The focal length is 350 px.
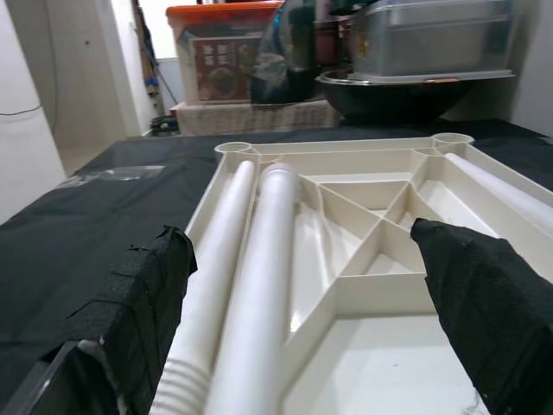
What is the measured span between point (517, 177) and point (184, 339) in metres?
0.359

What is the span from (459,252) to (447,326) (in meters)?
0.020

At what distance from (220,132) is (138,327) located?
0.956m

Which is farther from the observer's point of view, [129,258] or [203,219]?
[203,219]

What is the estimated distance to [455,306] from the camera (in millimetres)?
80

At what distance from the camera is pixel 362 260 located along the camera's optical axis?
27.4 centimetres

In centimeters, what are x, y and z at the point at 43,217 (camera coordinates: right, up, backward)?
(-26.6, -1.1, -39.5)

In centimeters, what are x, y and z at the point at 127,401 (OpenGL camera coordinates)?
(-2.8, -3.6, -6.5)

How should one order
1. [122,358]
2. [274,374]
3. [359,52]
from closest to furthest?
[122,358] < [274,374] < [359,52]

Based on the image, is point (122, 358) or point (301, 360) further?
point (301, 360)

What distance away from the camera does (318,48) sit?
0.960 m

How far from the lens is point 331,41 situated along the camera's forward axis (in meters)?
0.947

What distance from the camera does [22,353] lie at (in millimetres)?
220

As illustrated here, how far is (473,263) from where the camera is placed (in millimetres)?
73

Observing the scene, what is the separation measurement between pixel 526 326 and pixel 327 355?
170 millimetres

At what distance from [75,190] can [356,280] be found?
0.401m

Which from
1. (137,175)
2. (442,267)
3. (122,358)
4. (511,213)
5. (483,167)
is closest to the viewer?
(122,358)

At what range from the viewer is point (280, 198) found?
1.106 feet

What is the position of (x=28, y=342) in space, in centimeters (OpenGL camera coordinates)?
(-16.3, -8.9, -22.8)

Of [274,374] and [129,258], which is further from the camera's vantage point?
[274,374]

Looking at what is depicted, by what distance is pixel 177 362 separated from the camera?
162mm

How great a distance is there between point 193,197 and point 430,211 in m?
0.264

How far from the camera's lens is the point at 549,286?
6.2cm
